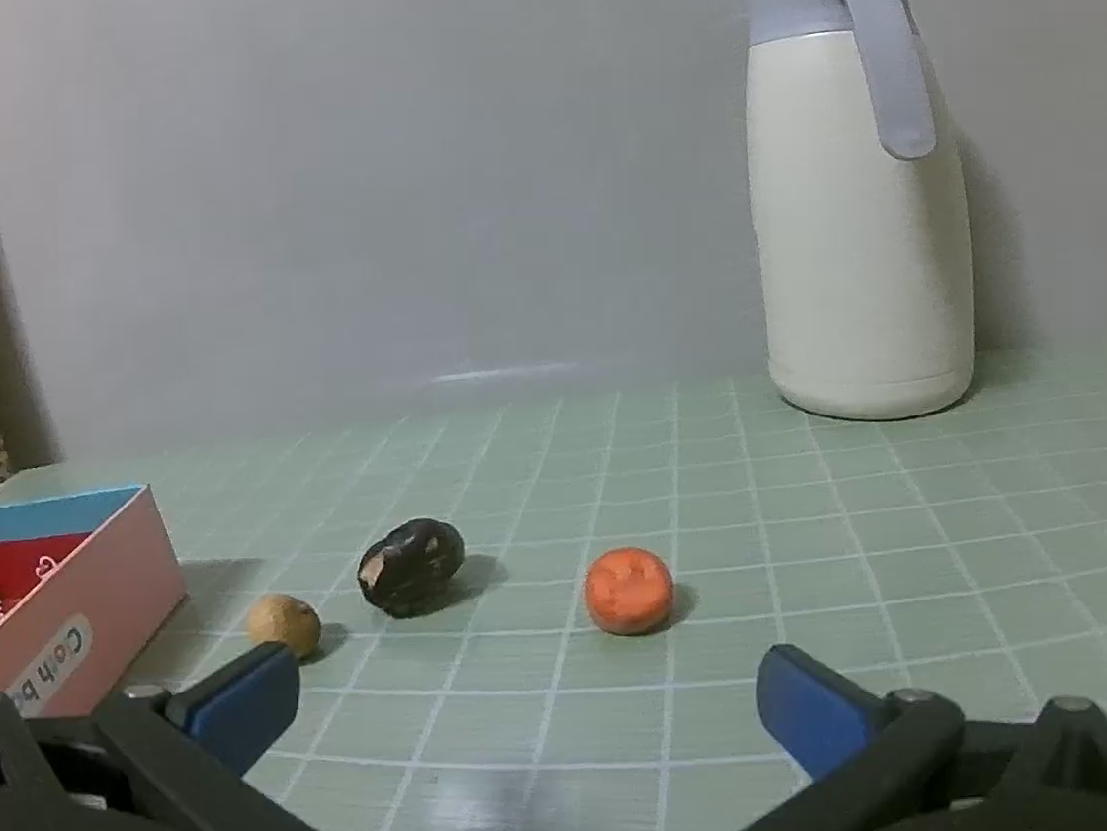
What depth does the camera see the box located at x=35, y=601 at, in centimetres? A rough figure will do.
Approximately 22 cm
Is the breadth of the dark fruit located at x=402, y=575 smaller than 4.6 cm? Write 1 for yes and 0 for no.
1
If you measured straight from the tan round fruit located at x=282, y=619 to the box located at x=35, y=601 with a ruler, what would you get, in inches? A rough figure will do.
Approximately 4 in
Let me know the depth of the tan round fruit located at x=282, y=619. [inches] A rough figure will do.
Approximately 10 in
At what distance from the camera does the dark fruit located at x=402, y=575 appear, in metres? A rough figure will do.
Approximately 0.28 m
